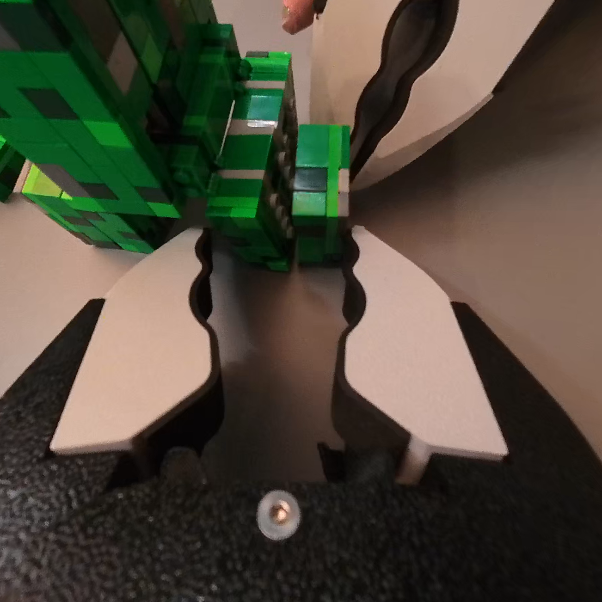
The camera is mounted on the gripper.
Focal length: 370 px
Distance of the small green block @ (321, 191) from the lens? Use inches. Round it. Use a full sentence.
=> The small green block @ (321, 191) sits 4 inches from the camera.
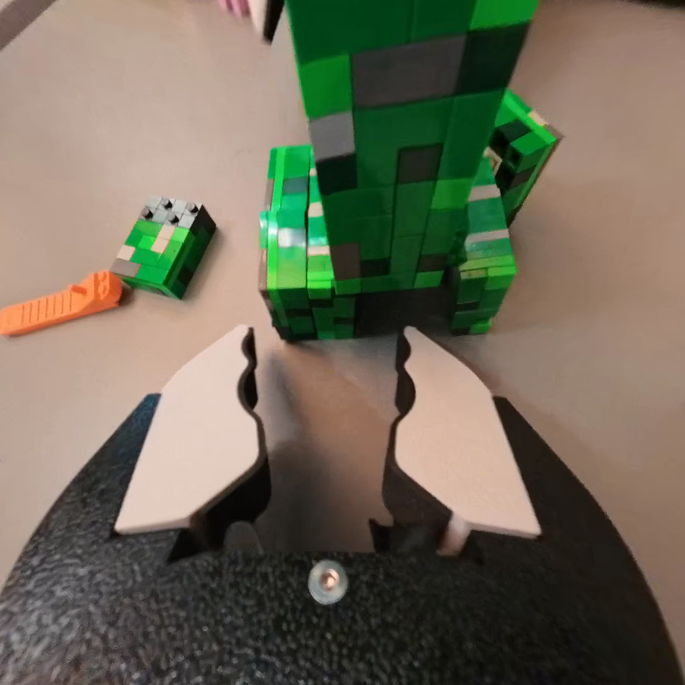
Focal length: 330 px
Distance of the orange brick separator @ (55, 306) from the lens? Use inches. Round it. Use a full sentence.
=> The orange brick separator @ (55, 306) sits 7 inches from the camera.
